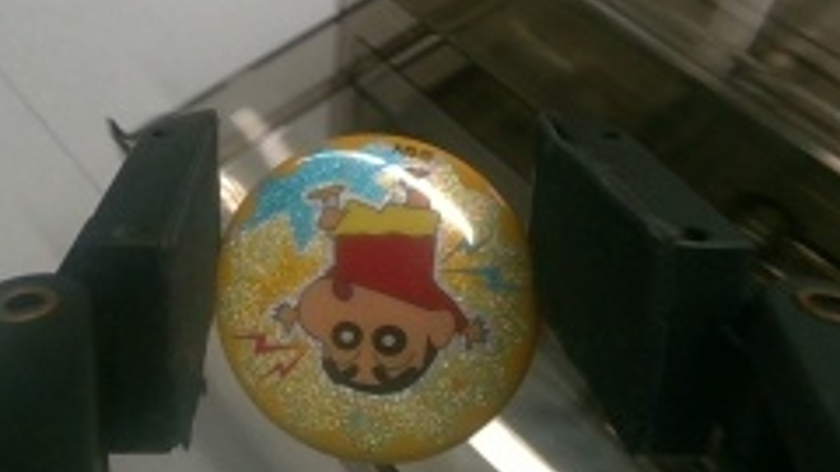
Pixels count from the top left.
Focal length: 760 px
Does the round glittery yellow badge @ (376,277) have a width larger than 14 millimetres? yes
